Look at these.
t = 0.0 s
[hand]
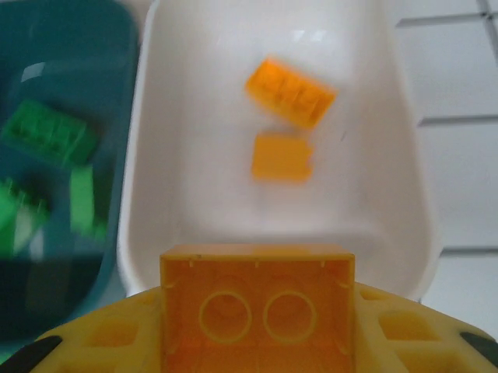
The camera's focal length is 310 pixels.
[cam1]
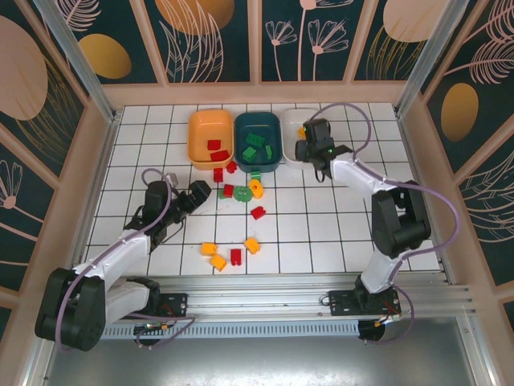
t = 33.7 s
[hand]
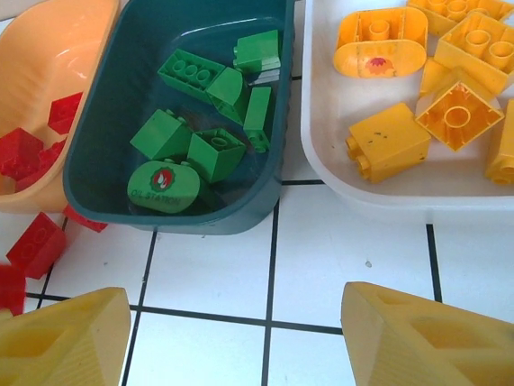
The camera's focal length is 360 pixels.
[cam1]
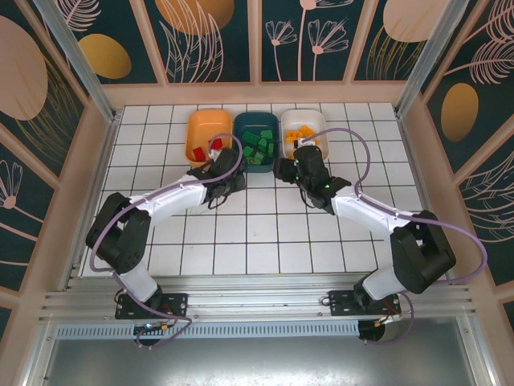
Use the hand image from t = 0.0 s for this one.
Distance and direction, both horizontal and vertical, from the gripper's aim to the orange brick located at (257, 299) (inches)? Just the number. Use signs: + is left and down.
+0.0, -0.5

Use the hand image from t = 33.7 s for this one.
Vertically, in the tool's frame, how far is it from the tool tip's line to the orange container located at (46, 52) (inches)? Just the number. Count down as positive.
-0.5

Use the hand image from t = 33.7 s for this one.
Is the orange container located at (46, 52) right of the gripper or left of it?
left

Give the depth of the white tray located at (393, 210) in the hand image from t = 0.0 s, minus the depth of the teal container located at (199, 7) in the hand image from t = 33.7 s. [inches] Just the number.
-6.3

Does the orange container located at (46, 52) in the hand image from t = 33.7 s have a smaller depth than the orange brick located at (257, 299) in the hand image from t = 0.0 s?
no

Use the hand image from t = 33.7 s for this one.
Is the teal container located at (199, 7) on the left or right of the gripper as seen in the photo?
left

